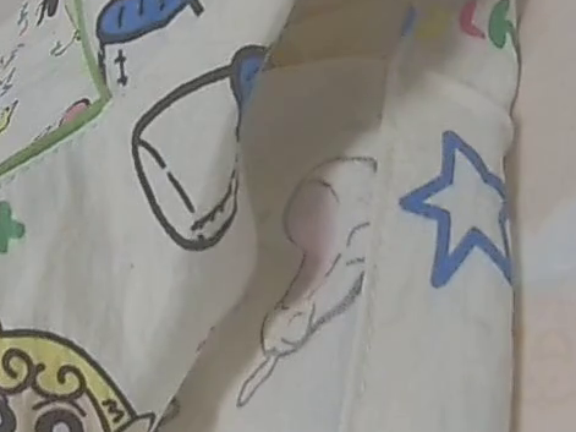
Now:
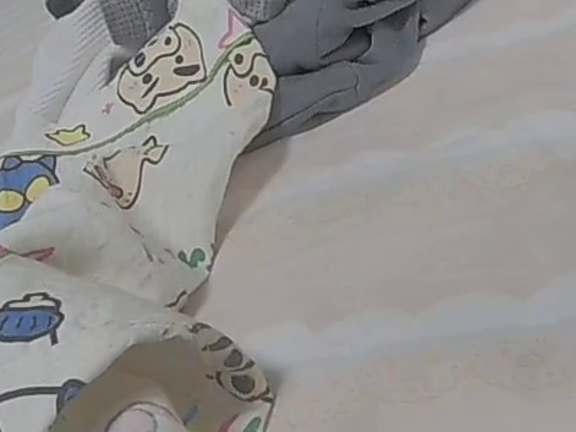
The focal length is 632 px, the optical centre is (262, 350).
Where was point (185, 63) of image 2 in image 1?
out of view
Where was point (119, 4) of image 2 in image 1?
out of view
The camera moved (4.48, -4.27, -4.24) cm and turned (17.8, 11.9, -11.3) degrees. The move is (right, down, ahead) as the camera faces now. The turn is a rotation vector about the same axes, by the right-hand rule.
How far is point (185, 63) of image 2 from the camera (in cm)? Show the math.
Match in image 1: out of view, so can't triangulate
Depth by eye ≈ 27.6 cm
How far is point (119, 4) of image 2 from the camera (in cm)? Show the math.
Match in image 1: out of view, so can't triangulate
Depth by eye ≈ 27.6 cm
